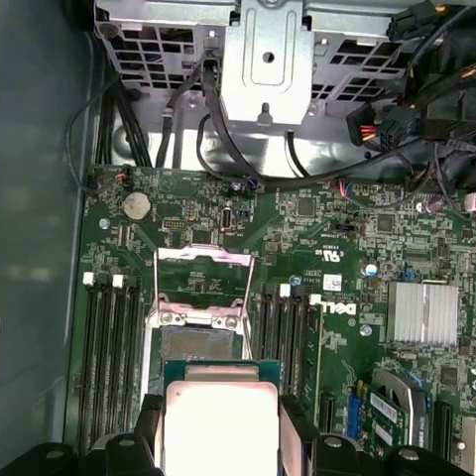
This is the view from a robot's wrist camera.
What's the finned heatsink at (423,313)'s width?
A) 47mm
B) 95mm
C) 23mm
A
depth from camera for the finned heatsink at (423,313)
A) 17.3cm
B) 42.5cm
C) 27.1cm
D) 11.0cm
C
